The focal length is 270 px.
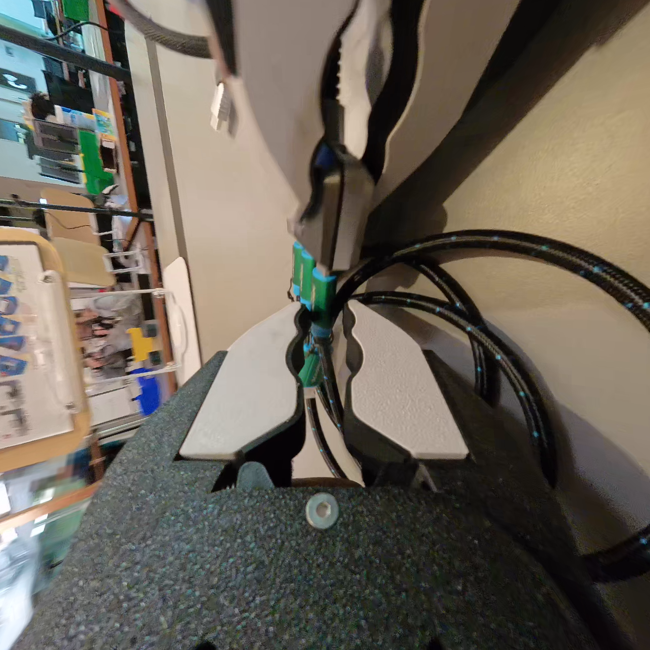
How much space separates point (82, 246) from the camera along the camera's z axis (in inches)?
59.05

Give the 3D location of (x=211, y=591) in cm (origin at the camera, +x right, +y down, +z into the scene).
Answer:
(-1.7, 4.0, 4.1)

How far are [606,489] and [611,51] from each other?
0.445 ft

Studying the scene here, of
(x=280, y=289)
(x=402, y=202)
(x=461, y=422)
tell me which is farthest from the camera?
(x=280, y=289)

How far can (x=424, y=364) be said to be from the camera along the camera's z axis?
0.291 ft

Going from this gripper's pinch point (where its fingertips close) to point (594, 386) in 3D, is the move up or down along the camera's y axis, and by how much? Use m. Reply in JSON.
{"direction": "down", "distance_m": 0.031}

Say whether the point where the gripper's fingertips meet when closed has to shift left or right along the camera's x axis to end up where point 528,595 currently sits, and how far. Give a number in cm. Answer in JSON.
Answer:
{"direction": "right", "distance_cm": 3.1}

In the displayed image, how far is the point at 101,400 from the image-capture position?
2.310m

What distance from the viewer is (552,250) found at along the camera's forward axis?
0.089 meters

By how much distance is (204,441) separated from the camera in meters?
0.066

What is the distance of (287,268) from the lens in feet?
0.714

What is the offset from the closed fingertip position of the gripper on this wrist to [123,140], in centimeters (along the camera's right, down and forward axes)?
(-104.1, -94.3, 126.3)

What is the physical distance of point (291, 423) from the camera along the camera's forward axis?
0.230 feet

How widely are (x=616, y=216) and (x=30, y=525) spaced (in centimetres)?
784.1

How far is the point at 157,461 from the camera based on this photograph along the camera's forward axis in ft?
0.202

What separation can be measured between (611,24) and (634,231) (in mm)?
59

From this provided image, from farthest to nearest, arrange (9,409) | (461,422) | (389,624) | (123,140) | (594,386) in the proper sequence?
(123,140), (9,409), (594,386), (461,422), (389,624)

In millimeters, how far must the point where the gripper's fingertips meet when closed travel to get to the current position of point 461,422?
89

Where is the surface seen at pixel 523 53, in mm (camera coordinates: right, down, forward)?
(68, -92, 93)

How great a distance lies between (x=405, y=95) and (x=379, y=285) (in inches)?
3.33

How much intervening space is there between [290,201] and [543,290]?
0.322 ft

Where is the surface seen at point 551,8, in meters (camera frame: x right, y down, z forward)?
(0.059, -0.082, 0.071)

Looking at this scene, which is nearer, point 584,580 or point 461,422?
point 584,580

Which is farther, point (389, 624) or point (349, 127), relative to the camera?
point (349, 127)

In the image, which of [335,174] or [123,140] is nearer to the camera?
[335,174]

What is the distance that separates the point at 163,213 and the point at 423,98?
53.2 centimetres

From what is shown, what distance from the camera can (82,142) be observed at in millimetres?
1634
